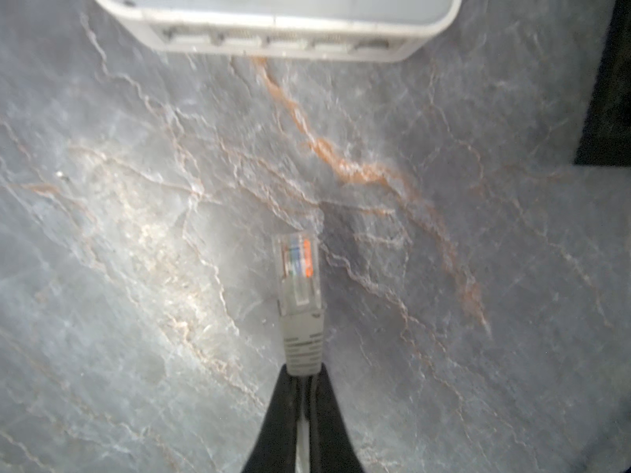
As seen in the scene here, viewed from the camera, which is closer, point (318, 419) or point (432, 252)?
point (318, 419)

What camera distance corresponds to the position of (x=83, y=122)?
0.285ft

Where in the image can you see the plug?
(297,270)

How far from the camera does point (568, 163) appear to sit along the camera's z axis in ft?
0.40

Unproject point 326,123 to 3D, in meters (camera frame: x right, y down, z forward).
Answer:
(0.004, -0.041, 0.101)

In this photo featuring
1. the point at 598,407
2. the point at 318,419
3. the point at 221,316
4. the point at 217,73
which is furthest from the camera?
the point at 598,407

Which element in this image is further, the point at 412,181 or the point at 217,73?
the point at 412,181

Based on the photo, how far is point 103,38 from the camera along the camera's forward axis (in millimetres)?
82

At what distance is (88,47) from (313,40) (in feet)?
0.25

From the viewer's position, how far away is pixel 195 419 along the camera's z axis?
12.1 centimetres

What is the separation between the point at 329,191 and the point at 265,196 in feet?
0.08

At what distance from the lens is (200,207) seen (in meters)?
0.10

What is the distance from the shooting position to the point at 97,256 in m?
0.10

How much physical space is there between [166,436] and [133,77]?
14.1 cm

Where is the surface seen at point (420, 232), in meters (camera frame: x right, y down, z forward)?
(0.045, -0.002, 0.118)

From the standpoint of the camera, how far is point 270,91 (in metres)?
0.10

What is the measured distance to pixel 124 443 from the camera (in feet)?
0.39

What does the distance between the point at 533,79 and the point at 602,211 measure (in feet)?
0.23
